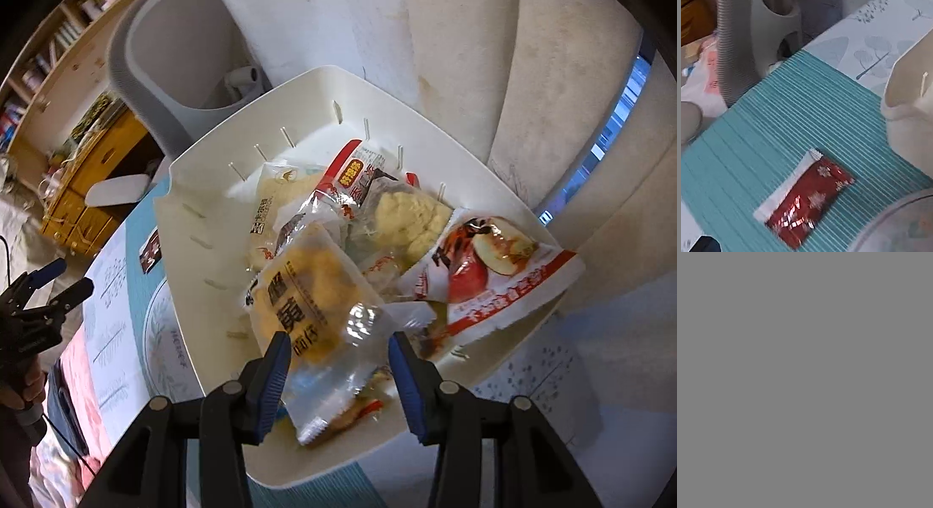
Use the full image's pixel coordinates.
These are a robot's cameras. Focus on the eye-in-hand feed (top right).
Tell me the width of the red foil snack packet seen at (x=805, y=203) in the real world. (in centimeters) approx. 4.4 cm
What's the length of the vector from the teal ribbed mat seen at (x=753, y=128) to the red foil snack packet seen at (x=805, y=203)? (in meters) approx. 0.113 m
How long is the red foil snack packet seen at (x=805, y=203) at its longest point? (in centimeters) approx. 8.6 cm
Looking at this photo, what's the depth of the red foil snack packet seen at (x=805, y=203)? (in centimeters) approx. 24.3 cm
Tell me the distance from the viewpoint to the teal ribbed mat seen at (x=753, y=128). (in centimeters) approx. 30.3 cm
